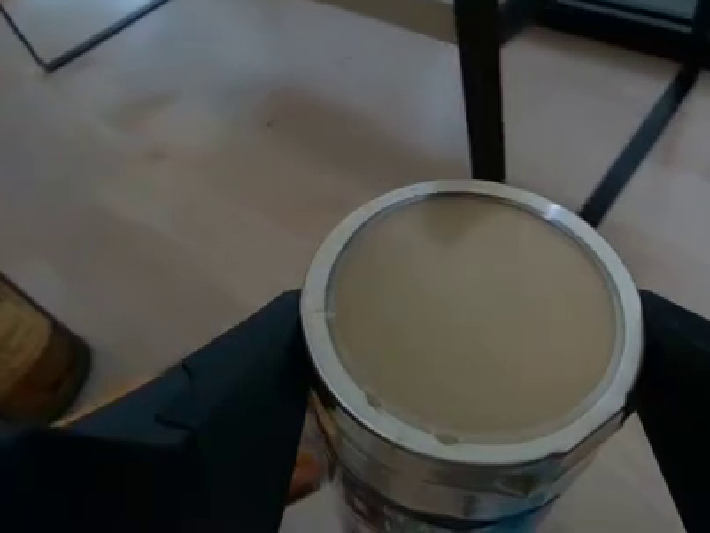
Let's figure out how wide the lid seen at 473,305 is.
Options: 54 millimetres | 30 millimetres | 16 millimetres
54 millimetres
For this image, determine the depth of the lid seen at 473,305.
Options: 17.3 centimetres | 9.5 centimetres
9.5 centimetres
